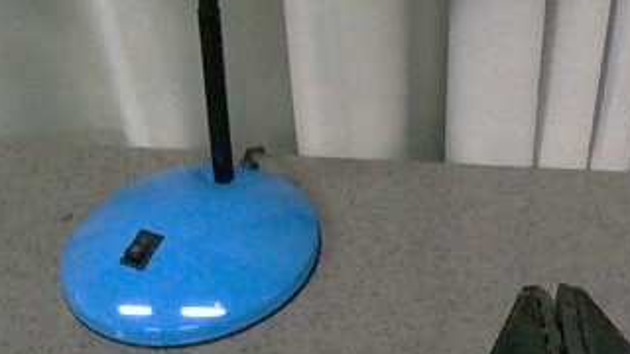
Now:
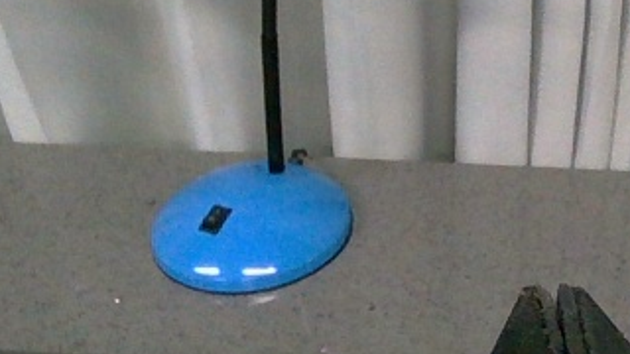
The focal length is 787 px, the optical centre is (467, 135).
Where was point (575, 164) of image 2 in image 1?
[592, 165]
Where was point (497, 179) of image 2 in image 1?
[498, 185]
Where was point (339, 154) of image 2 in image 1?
[305, 152]
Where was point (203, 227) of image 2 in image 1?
[126, 260]
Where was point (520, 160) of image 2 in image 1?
[526, 160]
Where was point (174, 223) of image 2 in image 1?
[91, 249]
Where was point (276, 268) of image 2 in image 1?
[223, 309]
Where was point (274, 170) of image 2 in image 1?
[220, 178]
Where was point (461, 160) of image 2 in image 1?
[454, 160]
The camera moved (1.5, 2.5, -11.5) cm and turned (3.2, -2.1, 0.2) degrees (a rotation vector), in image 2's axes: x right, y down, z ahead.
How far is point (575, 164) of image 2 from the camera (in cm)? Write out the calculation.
Same point in image 1: (592, 165)
Lens distortion: small
Corrected for the turn = (592, 165) rotated by (-3.2, 2.1, -0.2) degrees = (622, 209)
Disparity in x = 622 − 575 = 47 px
Pixels from centre = 622 − 467 = 155 px
Depth = (focal length × move right − pixels from centre × move ahead) / disparity = (787 × 1.5 − 155 × (-11.5)) / 47 = (1180.5 − (-1782.5)) / 47 = 2963 / 47 = 63.0 cm
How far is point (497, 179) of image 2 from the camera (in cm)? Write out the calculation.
Same point in image 1: (498, 185)
Lens distortion: small
Corrected for the turn = (498, 185) rotated by (-3.2, 2.1, -0.2) degrees = (527, 229)
Disparity in y = 229 − 179 = 50 px
Pixels from centre = 229 − 135 = 94 px
Depth = (focal length × move down − pixels from centre × move ahead) / disparity = (787 × 2.5 − 94 × (-11.5)) / 50 = (1967.5 − (-1081)) / 50 = 3048.5 / 50 = 61.0 cm
